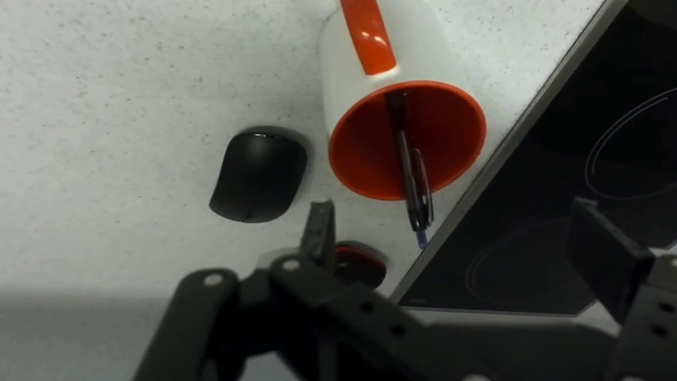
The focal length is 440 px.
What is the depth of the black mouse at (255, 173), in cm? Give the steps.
True span ≈ 6.2 cm
Opposite edges: (222, 162), (299, 187)
Apparent span = √((299 - 222)² + (187 - 162)²) = 81 px
Depth = focal length · true span / apparent span = 440 · 6.2 / 81 = 33.7 cm
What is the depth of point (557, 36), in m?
0.307
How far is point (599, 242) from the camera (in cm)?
13.9
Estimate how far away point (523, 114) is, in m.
0.362
